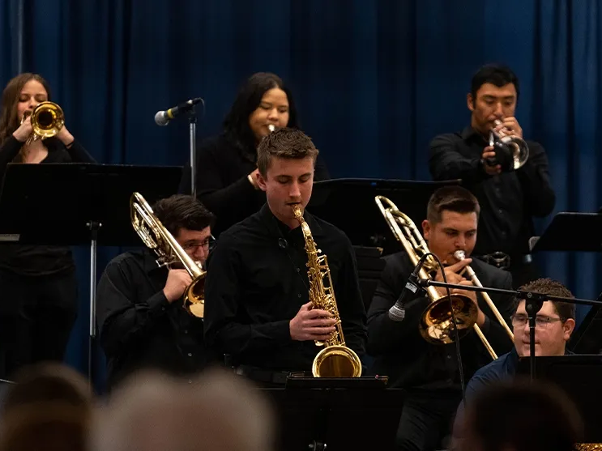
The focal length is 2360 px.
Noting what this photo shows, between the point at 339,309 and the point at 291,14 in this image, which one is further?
the point at 291,14

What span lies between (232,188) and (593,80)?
15.4ft

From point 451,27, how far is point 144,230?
509 centimetres

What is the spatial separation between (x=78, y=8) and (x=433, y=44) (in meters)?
2.39

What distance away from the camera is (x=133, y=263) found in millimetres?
11443

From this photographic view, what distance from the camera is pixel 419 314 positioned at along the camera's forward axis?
36.5 feet

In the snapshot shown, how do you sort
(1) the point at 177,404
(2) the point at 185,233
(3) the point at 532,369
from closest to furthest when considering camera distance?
(1) the point at 177,404
(3) the point at 532,369
(2) the point at 185,233

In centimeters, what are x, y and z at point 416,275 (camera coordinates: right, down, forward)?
(46, 20, 940)

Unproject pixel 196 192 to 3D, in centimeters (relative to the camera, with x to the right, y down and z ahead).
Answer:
(-55, -17, 1241)

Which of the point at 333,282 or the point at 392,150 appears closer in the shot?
the point at 333,282

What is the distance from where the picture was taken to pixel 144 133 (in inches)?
616

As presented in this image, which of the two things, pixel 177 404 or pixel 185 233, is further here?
pixel 185 233

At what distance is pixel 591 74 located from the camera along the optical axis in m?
15.8

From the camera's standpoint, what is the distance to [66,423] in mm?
3427

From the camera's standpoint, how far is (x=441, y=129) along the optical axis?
51.9ft

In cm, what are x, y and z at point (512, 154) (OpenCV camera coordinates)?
(113, -38, 1266)

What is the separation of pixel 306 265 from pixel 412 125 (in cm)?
691

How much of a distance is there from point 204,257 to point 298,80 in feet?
15.6

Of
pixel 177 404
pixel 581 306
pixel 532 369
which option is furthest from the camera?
pixel 581 306

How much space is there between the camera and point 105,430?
310 cm

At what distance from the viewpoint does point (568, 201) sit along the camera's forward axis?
15.9 meters

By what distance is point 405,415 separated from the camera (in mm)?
11337

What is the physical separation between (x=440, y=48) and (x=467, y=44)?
186 mm
